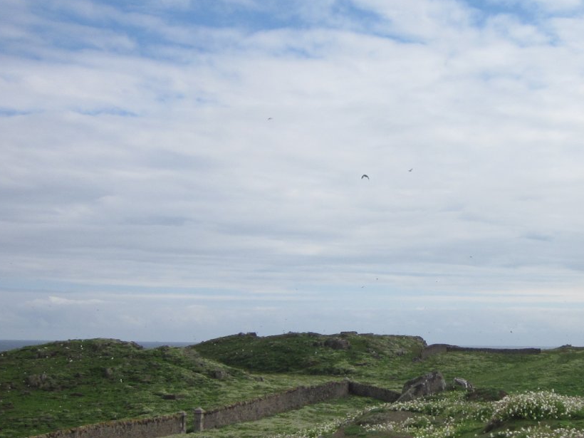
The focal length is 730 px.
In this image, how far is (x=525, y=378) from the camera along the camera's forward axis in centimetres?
5044

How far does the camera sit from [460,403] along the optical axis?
102 ft

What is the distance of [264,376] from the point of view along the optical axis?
63915mm

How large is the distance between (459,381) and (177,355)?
25.6m

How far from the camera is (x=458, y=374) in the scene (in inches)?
2419

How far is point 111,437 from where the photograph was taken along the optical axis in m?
38.0

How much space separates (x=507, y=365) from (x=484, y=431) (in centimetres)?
4656

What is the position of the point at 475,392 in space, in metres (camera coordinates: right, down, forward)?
(9.22, 8.80, 35.37)

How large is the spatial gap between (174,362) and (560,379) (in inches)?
1139

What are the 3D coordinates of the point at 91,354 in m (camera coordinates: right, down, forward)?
(-14.19, 10.21, 57.71)

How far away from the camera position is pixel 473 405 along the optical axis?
2934 cm

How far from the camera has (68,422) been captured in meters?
41.8

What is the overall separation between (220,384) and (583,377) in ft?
86.9

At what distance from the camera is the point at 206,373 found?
58492 mm

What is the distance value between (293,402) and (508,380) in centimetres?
1568

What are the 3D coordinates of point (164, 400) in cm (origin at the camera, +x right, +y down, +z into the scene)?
(-764, 1157, 4802)

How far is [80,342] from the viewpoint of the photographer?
6037cm
